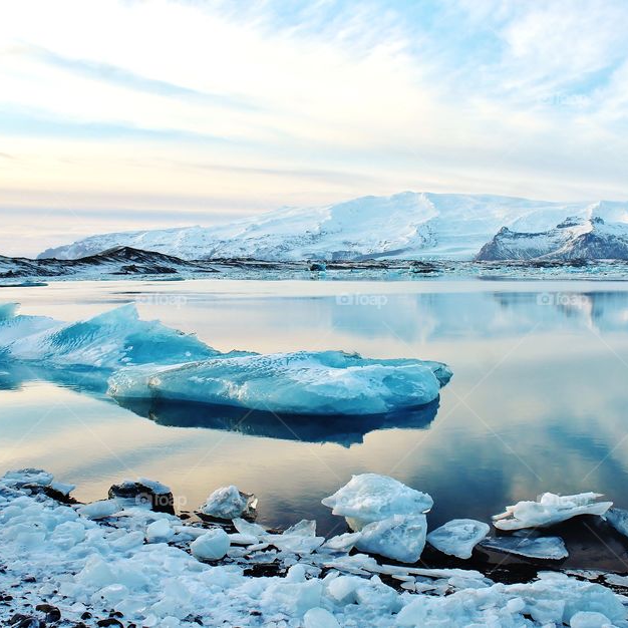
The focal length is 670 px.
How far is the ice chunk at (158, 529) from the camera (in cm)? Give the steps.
Edges: (145, 531), (175, 531)
Actual span: about 16.2 cm
Span in pixels = 175 - 145 = 30 px
Depth = focal length * actual span / span in pixels = 670 * 16.2 / 30 = 361.8 cm
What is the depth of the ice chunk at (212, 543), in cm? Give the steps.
Edges: (189, 545), (230, 545)
Actual span: about 21.1 cm
Span in pixels = 230 - 189 = 41 px
Depth = focal length * actual span / span in pixels = 670 * 21.1 / 41 = 344.8 cm
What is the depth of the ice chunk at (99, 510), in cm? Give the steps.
Edges: (79, 514), (120, 505)
Actual span: about 25.0 cm
Span in pixels = sqrt((120 - 79)^2 + (514 - 505)^2) = 42 px
Depth = focal length * actual span / span in pixels = 670 * 25.0 / 42 = 398.8 cm
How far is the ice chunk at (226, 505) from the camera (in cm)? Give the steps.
Edges: (195, 511), (257, 511)
Actual span: about 38.1 cm
Span in pixels = 257 - 195 = 62 px
Depth = focal length * actual span / span in pixels = 670 * 38.1 / 62 = 411.7 cm
